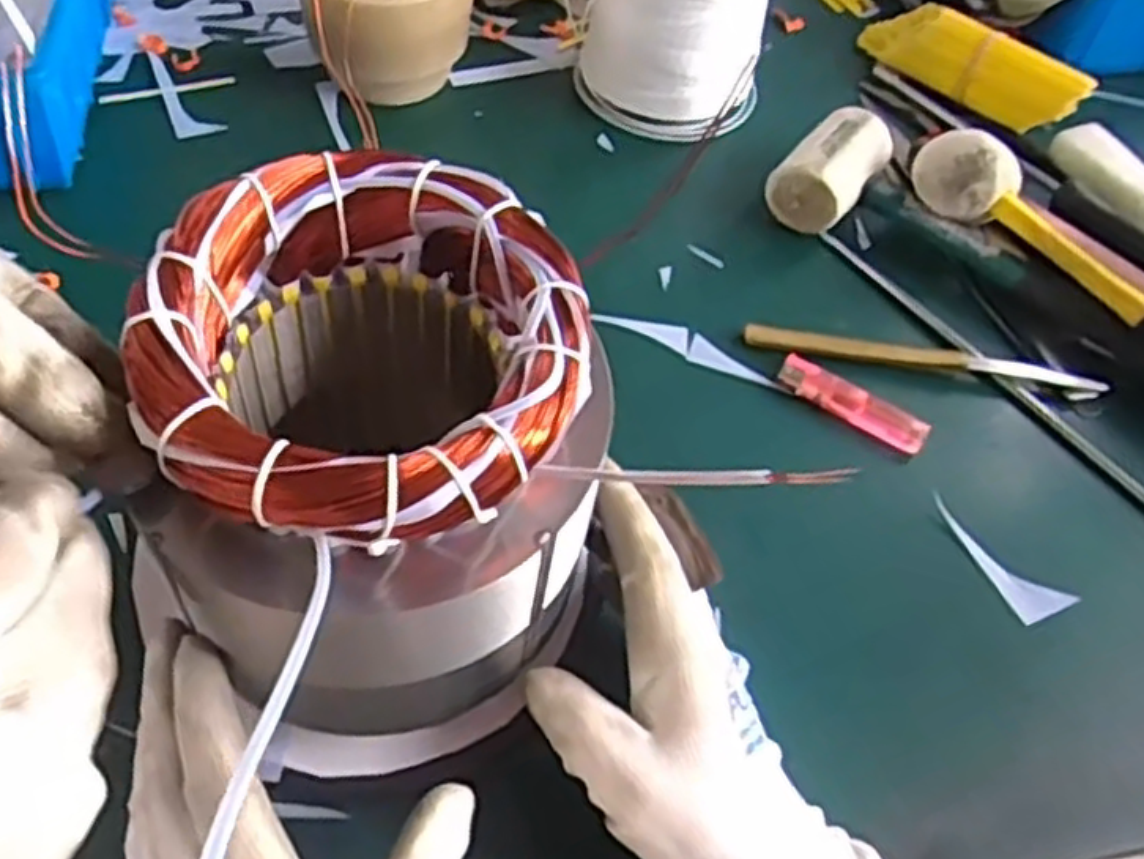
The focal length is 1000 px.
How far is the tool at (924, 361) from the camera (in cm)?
53.5
